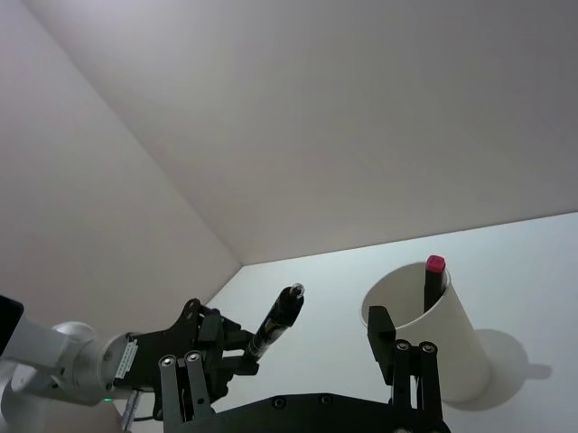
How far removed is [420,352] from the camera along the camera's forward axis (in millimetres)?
145

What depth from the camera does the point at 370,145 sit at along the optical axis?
1.772 feet

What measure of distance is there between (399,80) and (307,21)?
0.487 ft

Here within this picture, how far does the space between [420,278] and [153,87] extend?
2.312 ft

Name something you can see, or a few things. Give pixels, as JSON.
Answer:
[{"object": "pen", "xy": [277, 329]}]

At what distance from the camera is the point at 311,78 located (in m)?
0.528

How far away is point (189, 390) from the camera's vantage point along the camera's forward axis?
140 mm

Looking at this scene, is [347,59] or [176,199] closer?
[347,59]

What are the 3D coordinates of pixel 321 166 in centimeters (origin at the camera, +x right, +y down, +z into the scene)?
(6.2, -9.0, 63.2)

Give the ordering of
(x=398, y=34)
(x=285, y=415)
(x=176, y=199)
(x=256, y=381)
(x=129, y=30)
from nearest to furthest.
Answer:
1. (x=285, y=415)
2. (x=398, y=34)
3. (x=256, y=381)
4. (x=129, y=30)
5. (x=176, y=199)

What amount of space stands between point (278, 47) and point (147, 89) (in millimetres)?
410

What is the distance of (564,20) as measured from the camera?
0.321 metres

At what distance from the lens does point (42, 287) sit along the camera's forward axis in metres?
0.740

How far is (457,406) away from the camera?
0.330 metres

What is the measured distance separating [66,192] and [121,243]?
0.164 m

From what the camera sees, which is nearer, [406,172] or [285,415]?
[285,415]

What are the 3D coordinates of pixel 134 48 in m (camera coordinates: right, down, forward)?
(-0.319, -0.352, 0.736)

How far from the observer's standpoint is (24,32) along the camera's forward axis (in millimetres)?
788
